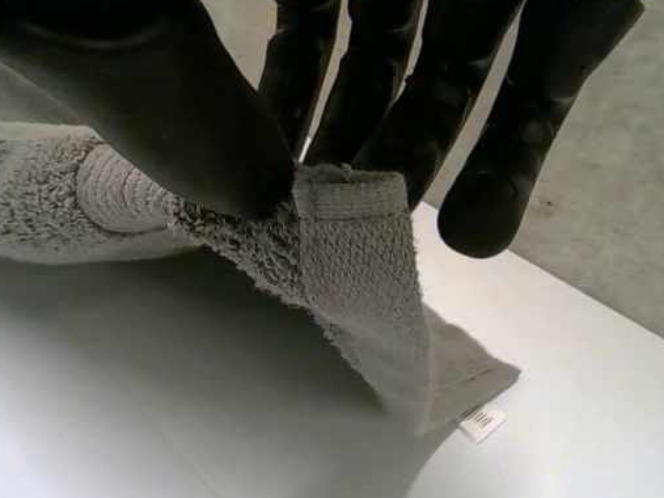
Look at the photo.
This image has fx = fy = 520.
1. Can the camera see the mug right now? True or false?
false
2. I'd like the distance from the camera to the small white label. [centimeters] Leave out the unit.
38.7
